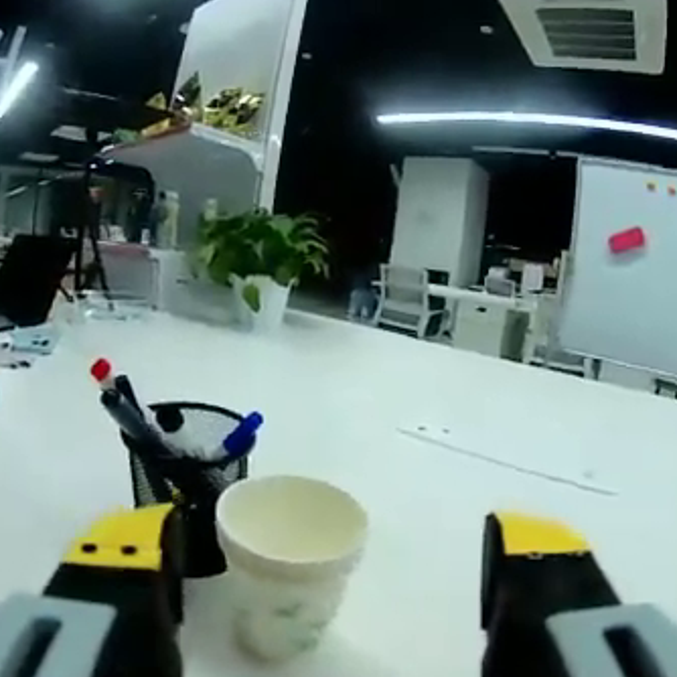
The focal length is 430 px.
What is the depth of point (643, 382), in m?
2.270
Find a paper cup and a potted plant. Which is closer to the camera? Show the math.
Paper cup: pixel (292, 532), depth ≈ 19.9 cm
Potted plant: pixel (258, 254), depth ≈ 97.3 cm
Depths: 19.9 < 97.3
Answer: paper cup
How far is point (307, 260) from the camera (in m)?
1.080
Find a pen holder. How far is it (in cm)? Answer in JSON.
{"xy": [153, 473], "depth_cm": 21.8}
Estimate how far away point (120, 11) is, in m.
2.502
